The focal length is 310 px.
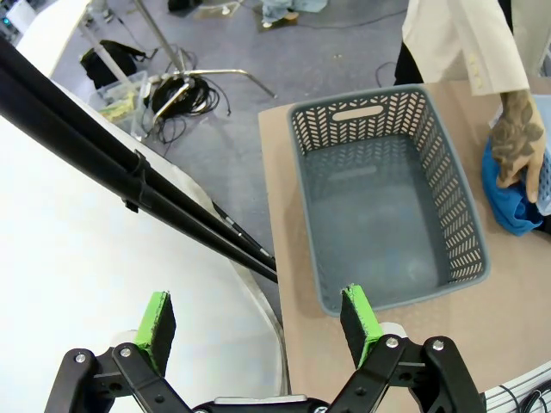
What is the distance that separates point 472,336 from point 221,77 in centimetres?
192.9

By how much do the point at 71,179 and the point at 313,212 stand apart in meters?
0.52

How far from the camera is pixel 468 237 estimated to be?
36.4 centimetres

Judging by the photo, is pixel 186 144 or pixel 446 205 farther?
pixel 186 144

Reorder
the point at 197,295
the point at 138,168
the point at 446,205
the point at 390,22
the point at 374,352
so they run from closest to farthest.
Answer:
1. the point at 374,352
2. the point at 138,168
3. the point at 446,205
4. the point at 197,295
5. the point at 390,22

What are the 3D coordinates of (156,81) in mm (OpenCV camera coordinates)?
(-820, -873, 1943)

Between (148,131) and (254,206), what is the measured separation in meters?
0.88

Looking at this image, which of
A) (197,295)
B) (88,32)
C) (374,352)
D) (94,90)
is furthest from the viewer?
(94,90)

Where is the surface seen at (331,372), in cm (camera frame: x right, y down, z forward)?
(8.6, 25.4, 43.0)

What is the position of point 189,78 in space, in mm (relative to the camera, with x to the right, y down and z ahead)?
(-501, -759, 1695)

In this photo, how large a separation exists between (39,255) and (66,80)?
9.194 ft

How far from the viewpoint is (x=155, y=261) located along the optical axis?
29.08 inches

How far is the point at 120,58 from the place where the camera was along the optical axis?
74.97 inches

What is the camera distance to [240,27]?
2036 millimetres

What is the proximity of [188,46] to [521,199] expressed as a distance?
2.33 meters

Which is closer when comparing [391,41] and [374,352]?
[374,352]

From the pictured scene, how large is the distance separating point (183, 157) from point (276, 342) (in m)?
1.13

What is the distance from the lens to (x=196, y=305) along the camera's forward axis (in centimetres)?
78.4

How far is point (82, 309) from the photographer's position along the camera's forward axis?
1.449 ft

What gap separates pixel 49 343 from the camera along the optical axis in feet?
1.12

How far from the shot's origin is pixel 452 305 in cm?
42.4

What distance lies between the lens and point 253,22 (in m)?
2.02

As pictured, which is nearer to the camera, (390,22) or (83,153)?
(83,153)
